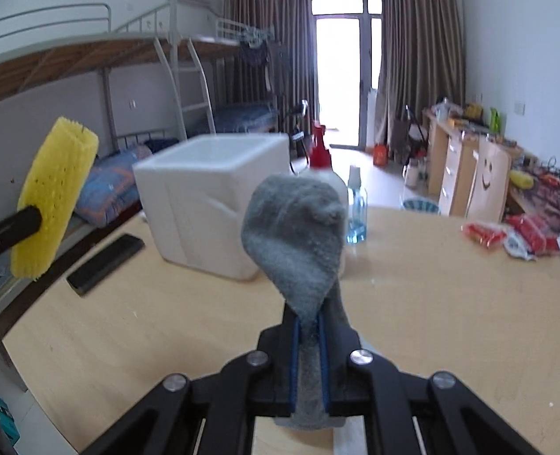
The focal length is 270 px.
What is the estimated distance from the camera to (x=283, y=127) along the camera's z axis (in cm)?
358.5

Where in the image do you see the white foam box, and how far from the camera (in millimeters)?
[202,199], 312 millimeters

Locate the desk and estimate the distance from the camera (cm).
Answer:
[439, 310], 28.2 cm

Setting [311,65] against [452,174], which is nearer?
[452,174]

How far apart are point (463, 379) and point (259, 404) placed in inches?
9.97

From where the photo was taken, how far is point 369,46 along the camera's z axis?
2873 millimetres

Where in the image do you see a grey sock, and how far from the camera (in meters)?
[294, 235], 0.106 meters

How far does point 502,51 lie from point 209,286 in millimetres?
2677

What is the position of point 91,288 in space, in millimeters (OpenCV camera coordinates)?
(-316, 97, 361)

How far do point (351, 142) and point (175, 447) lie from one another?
155.72 inches

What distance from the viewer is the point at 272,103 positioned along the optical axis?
11.351ft

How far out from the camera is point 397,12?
2350 millimetres

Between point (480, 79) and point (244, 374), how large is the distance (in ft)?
10.571

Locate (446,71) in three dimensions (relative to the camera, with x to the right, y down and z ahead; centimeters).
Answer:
(201.0, -199.9, 248.2)

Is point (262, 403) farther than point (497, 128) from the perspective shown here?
No

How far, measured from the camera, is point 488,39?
59.45 inches

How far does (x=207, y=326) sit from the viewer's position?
29.8 cm

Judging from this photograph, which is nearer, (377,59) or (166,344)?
(166,344)

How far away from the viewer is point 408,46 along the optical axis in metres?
2.516

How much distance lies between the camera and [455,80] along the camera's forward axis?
2470mm
